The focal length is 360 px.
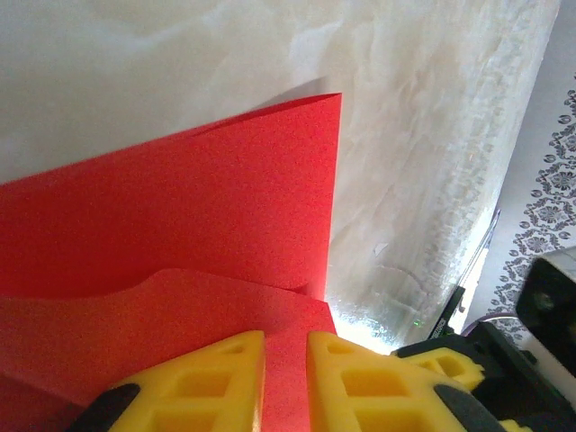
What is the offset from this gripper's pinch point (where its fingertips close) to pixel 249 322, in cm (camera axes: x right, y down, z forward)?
(-0.9, -0.9, -0.7)

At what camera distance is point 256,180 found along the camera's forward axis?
0.249 ft

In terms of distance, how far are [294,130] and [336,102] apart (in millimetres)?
18

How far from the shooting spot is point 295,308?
100 mm

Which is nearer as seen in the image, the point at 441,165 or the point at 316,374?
the point at 316,374

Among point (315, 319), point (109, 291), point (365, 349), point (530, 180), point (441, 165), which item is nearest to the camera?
point (109, 291)

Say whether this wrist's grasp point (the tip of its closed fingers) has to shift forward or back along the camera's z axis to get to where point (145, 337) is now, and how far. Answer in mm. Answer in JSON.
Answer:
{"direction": "back", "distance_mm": 29}

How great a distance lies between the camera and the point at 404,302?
0.24 m

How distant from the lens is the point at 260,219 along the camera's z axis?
81mm

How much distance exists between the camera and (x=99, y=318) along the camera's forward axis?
57 mm

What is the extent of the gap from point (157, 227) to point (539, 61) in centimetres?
51.6

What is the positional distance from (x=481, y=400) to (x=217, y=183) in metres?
0.19

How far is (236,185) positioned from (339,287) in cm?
8.1

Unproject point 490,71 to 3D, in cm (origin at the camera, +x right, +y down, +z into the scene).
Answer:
(13.6, -9.6, 22.8)

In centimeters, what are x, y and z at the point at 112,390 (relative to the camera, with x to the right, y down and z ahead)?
(-3.0, 3.0, 6.2)

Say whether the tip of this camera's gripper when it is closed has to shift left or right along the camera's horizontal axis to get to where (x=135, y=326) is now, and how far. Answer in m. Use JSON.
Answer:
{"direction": "left", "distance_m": 0.027}

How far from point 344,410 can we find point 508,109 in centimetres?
38.2

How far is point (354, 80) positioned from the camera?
0.10 m

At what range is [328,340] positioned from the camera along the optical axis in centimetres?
8.3

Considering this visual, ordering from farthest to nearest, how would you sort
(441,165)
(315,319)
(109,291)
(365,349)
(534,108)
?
(534,108), (441,165), (315,319), (365,349), (109,291)

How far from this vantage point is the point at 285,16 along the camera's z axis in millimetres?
70

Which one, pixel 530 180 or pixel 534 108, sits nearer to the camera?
pixel 534 108

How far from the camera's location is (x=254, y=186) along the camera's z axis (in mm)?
76

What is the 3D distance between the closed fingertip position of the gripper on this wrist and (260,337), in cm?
1.2

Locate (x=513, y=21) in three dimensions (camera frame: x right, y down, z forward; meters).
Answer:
(0.156, -0.133, 0.236)

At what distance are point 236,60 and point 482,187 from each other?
36.8 centimetres

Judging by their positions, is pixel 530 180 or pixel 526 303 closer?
pixel 526 303
